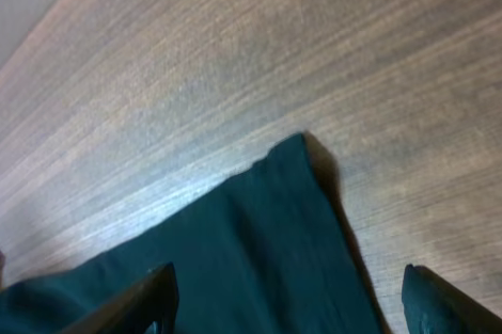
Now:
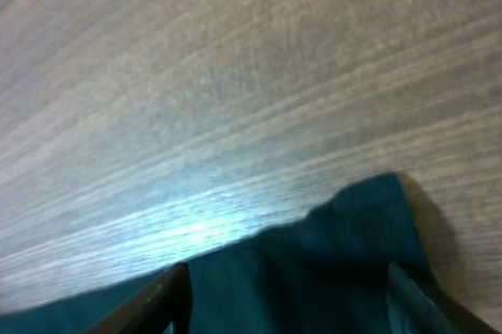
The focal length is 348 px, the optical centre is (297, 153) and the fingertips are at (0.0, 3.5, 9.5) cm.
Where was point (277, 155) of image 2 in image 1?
[232, 132]
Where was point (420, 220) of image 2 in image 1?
[316, 158]
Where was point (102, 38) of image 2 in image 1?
[104, 64]
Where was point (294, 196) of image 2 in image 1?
[244, 157]
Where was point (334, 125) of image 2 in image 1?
[264, 107]
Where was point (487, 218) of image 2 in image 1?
[349, 151]
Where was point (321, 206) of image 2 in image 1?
[260, 160]
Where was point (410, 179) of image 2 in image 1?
[310, 134]
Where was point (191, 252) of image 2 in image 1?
[184, 204]
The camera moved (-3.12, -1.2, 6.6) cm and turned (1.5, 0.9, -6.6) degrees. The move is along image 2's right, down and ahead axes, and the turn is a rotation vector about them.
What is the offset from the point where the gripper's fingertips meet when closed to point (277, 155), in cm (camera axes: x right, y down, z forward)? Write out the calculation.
In image 1: (232, 132)
Lens distortion: small
Corrected for the turn = (232, 132) rotated by (-1.5, -0.9, 6.6) degrees = (229, 133)
Parallax in x = 229 - 277 = -48 px
Pixels from centre = 229 - 297 = -68 px
Depth = (focal length · move right - pixels from centre · move ahead) / parallax = (348 · (-3.12) - (-68) · 6.6) / (-48) = (-1085.76 - (-448.8)) / (-48) = -636.96 / (-48) = 13.3 cm
Right of the camera = (x - centre x) · depth / focal length = (277 - 297) · 13.3 / 348 = -0.8 cm
Down from the camera = (y - centre y) · depth / focal length = (155 - 153) · 13.3 / 348 = 0.1 cm
Offset = (right, down, depth) - fingertips = (-0.8, 0.1, 13.3) - (0.0, 3.5, 9.5) = (-0.8, -3.4, 3.8) cm
Is that point where the fingertips would close? no
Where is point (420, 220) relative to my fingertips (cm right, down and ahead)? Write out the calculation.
In image 1: (316, 158)
Lens distortion: small
Corrected for the turn = (316, 158) rotated by (-1.5, -0.9, 6.6) degrees = (309, 169)
Parallax in x = 309 - 420 = -111 px
Pixels from centre = 309 - 297 = 12 px
Depth = (focal length · move right - pixels from centre · move ahead) / parallax = (348 · (-3.12) - 12 · 6.6) / (-111) = (-1085.76 - 79.2) / (-111) = -1164.96 / (-111) = 10.5 cm
Right of the camera = (x - centre x) · depth / focal length = (420 - 297) · 10.5 / 348 = 3.7 cm
Down from the camera = (y - centre y) · depth / focal length = (220 - 153) · 10.5 / 348 = 2.0 cm
Offset = (right, down, depth) - fingertips = (3.7, 2.0, 10.5) - (0.0, 3.5, 9.5) = (3.7, -1.5, 1.0) cm
Is that point where the fingertips would close? no
